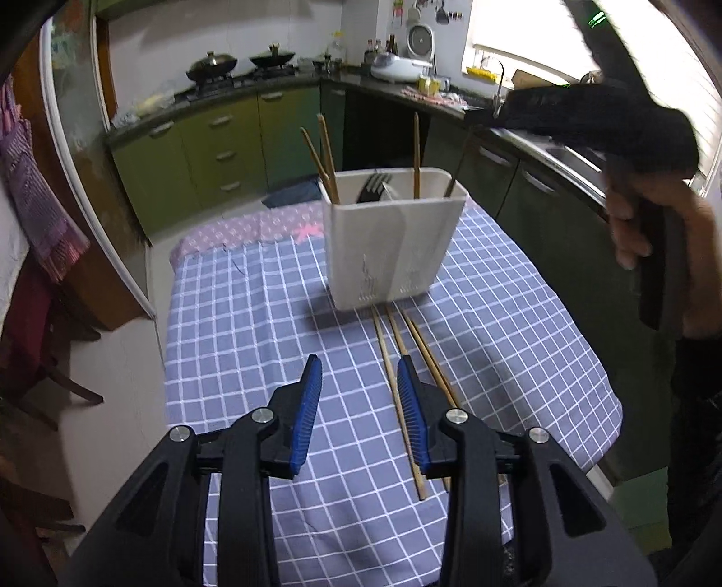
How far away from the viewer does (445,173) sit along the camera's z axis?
280 mm

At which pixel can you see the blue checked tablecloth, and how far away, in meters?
(253,316), 0.336 meters

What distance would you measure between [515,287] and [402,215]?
0.869 ft

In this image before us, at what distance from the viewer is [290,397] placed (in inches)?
3.48

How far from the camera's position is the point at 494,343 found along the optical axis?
33.0cm

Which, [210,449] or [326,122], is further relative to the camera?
[326,122]

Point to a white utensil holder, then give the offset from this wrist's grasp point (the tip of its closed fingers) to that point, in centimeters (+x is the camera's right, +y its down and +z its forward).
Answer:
(393,244), offset (3.5, -8.6, 14.4)

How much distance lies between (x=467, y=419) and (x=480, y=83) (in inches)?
64.66

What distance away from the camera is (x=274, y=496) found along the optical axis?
0.208 m

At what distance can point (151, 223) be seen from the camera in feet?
4.311

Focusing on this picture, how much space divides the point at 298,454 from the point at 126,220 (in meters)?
1.661

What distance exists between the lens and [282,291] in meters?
0.364

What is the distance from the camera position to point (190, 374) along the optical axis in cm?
27.9

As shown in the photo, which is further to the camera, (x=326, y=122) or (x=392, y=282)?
(x=326, y=122)

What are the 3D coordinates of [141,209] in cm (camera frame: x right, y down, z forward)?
(-128.0, -50.9, 120.9)

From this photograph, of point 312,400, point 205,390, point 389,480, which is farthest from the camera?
point 205,390

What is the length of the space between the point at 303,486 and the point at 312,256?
0.307 m

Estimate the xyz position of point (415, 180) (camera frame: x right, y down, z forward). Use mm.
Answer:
(61, -123, 274)

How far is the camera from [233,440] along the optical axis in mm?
64

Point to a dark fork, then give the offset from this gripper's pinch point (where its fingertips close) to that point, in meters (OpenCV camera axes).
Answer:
(372, 185), offset (0.016, -0.151, 0.147)
